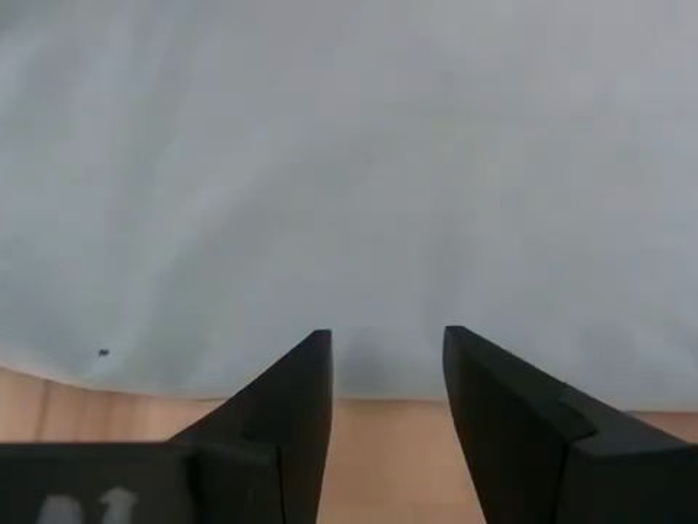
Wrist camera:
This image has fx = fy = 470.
**Question:** Camera distance of the surface at x=156, y=339? (Unit: mm) Number only.
**Answer:** 139

**Question:** From the camera's point of view, is the surface at x=591, y=352 more than 90 millimeters away?
**Answer:** yep

**Question:** Could you work out the distance between the surface at x=591, y=352 and the surface at x=170, y=79? (Unit: mm) Number only.
**Answer:** 166

**Question:** Compute the depth of the surface at x=540, y=32 in camera coordinates. (Unit: mm) Number only.
**Answer:** 168

**Question:** The surface at x=277, y=207 is how far from the camera? (Unit: mm) Number only.
**Answer:** 151

